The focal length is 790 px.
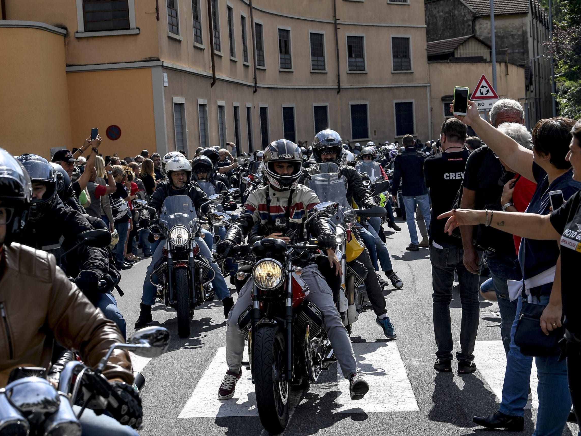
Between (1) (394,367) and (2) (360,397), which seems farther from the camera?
(1) (394,367)

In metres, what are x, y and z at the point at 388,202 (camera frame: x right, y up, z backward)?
(2.07, 0.32, -16.59)

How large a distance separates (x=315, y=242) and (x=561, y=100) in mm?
38008

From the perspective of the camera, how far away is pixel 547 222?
386 cm

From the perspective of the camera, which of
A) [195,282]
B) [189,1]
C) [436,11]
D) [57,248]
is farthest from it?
[436,11]

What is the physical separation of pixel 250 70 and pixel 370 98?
1128 centimetres

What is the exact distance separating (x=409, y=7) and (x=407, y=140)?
33079mm

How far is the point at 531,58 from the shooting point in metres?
60.4

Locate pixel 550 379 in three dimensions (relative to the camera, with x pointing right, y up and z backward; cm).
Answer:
(138, -85, -417)

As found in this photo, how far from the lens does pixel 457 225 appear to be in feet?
13.5

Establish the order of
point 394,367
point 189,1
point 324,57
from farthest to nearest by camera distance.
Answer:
point 324,57 → point 189,1 → point 394,367

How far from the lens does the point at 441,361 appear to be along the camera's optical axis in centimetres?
636

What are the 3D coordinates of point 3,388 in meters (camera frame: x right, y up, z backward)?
(-0.74, -0.44, -2.04)

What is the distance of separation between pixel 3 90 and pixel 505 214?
62.7 feet

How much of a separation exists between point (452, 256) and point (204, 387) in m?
2.24

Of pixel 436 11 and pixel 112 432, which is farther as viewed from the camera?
pixel 436 11

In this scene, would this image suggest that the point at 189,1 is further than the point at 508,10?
No

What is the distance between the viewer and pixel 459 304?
925 centimetres

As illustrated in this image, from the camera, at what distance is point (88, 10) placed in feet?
73.7

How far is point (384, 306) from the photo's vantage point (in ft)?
24.7

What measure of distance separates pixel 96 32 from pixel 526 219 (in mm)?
20384

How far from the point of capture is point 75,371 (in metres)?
2.30

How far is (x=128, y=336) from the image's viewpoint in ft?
27.0
